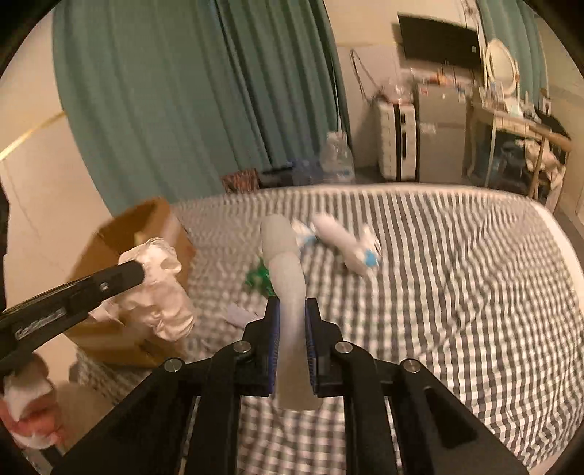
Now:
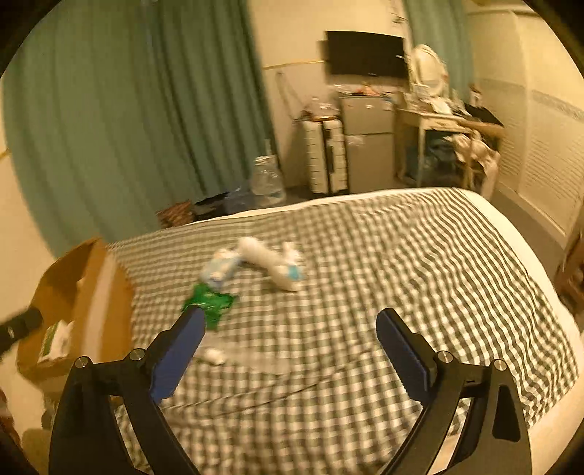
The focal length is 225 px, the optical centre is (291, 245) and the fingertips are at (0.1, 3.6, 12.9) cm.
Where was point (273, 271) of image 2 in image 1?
[348, 255]
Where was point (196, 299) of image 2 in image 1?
[261, 271]
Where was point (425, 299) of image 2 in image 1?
[487, 310]
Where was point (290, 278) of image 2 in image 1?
[366, 265]
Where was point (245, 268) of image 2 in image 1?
[317, 245]
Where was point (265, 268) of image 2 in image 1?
[339, 249]
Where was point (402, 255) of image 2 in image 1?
[473, 259]
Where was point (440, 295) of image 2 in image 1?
[502, 309]
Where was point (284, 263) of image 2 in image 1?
[362, 249]
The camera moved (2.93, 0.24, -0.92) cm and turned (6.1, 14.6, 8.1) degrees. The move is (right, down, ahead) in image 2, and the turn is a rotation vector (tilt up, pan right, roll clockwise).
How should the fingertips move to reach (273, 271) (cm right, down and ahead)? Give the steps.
Same point in image 1: (348, 255)
Lens distortion: too large to triangulate
Estimated depth ≈ 32.6 cm
Right of the camera ≈ -2.7 cm
Down from the camera ≈ 3.9 cm
From the fingertips = (right, down, depth) − fingertips = (-2.7, 3.9, 32.6) − (0.1, 3.6, 12.9) = (-2.8, 0.3, 19.7) cm
Between the fingers? no
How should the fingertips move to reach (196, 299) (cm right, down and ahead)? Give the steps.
Same point in image 1: (261, 271)
Lens distortion: too large to triangulate
Estimated depth ≈ 31.0 cm
Right of the camera ≈ -14.3 cm
Down from the camera ≈ 8.2 cm
From the fingertips = (right, down, depth) − fingertips = (-14.3, 8.2, 31.0) − (0.1, 3.6, 12.9) = (-14.4, 4.6, 18.1) cm
Between the fingers? no
